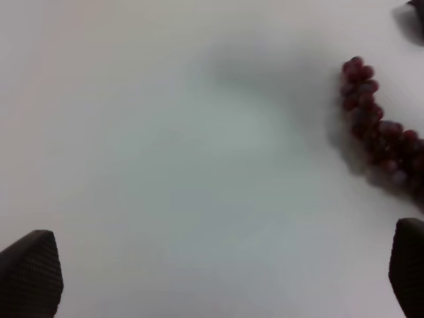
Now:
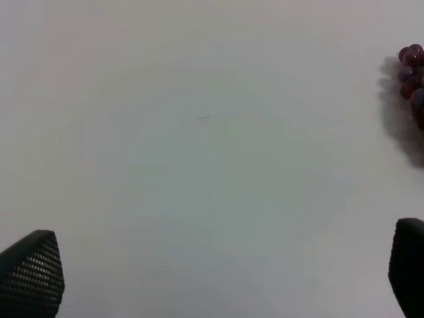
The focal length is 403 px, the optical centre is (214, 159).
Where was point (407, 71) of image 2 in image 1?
[348, 87]
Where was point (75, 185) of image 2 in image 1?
[64, 211]
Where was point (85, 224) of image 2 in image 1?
[78, 246]
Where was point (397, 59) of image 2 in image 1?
[341, 71]
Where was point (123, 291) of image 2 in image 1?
[117, 302]
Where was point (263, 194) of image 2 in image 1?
[228, 207]
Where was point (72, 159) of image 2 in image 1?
[58, 186]
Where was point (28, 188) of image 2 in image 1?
[22, 216]
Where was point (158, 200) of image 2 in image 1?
[138, 219]
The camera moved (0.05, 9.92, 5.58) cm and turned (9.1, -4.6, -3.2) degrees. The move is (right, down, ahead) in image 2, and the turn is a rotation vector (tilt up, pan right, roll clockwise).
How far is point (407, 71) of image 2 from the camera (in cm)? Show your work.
Match in image 1: (348, 87)
Lens distortion: small
Corrected for the turn = (348, 87) rotated by (-9.1, 4.6, 3.2) degrees = (385, 159)
Shift in y = 159 - 71 = 88 px
Pixels from centre = 159 - 159 = 0 px
Depth = (focal length * move down - pixels from centre * move ahead) / shift = (403 * 9.92 - 0 * 5.58) / 88 = (3997.76 - 0) / 88 = 3997.76 / 88 = 45.4 cm
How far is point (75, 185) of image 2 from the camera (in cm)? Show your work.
Match in image 1: (64, 211)
Lens distortion: small
Corrected for the turn = (64, 211) rotated by (-9.1, 4.6, 3.2) degrees = (91, 268)
Shift in y = 268 - 185 = 83 px
Pixels from centre = 268 - 159 = 109 px
Depth = (focal length * move down - pixels from centre * move ahead) / shift = (403 * 9.92 - 109 * 5.58) / 83 = (3997.76 - 608.22) / 83 = 3389.54 / 83 = 40.8 cm
